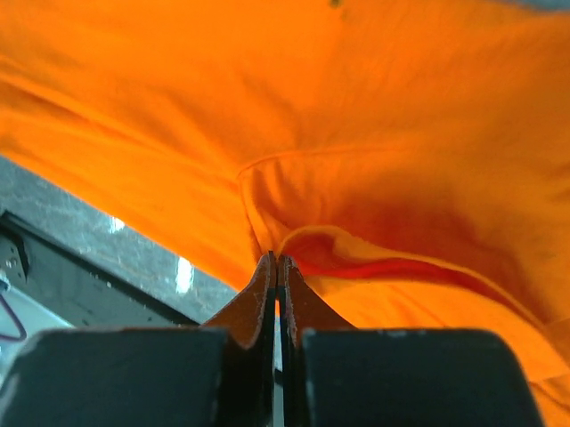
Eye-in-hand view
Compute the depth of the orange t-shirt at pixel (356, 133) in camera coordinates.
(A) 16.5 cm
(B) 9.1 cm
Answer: A
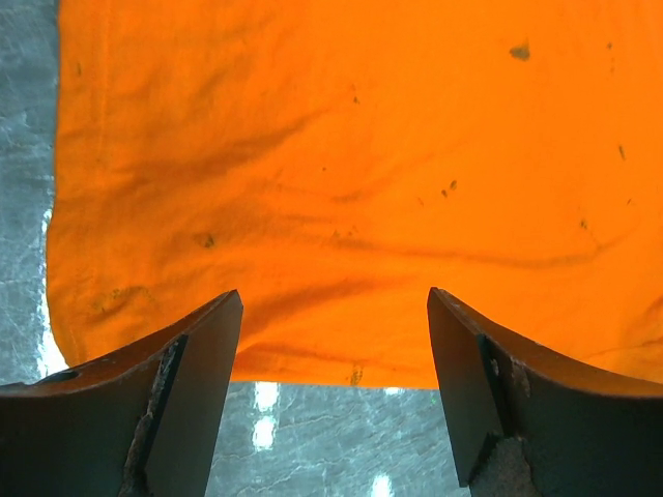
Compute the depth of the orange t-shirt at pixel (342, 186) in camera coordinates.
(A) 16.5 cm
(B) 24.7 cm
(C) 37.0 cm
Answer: B
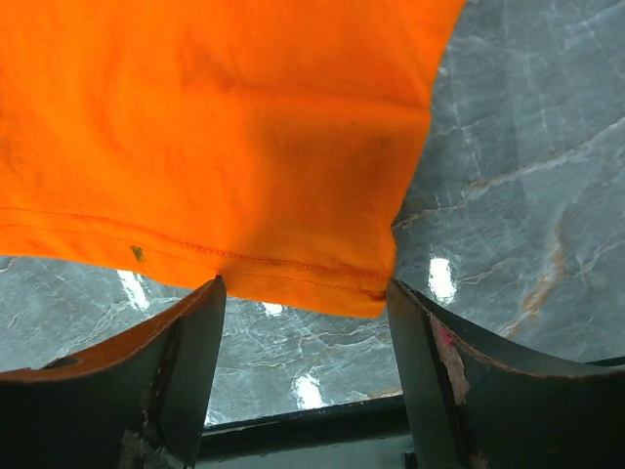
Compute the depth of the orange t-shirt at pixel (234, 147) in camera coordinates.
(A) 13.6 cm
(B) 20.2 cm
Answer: A
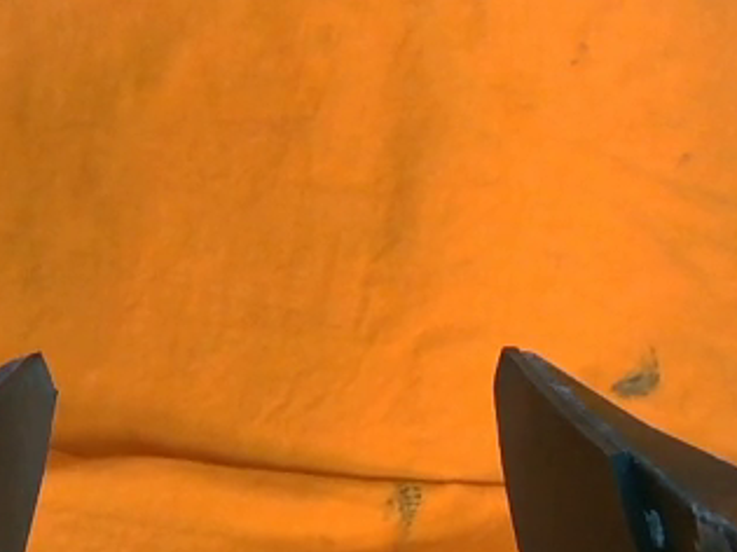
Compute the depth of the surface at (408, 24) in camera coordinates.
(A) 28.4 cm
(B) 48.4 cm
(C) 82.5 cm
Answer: A
